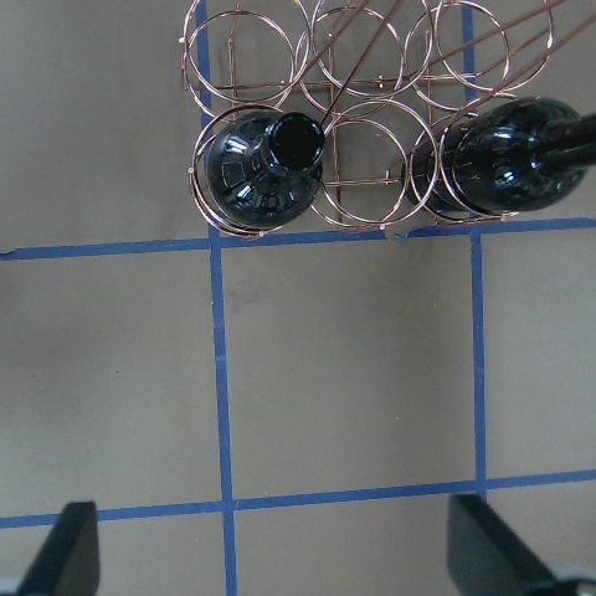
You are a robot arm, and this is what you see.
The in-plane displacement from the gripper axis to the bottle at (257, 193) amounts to 0.5 centimetres to the right and 10.3 centimetres up.
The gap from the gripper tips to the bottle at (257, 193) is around 20.6 centimetres.
